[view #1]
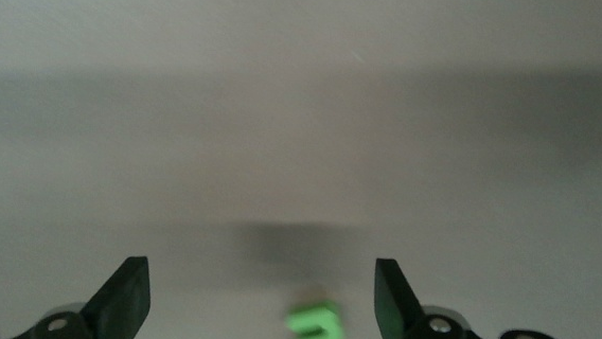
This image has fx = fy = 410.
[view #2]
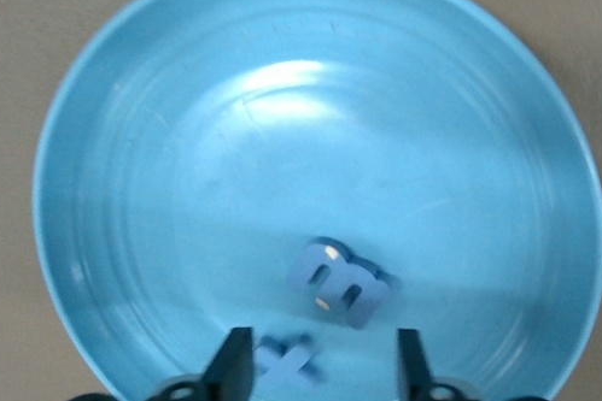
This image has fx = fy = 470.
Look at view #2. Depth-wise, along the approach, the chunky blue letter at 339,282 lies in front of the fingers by 15 mm.
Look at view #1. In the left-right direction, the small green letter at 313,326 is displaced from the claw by 23 mm right.
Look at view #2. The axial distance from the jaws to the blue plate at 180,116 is 16 mm.
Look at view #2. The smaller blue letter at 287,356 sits 35 mm from the gripper's fingertips.
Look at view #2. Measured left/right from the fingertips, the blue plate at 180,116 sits 53 mm left.
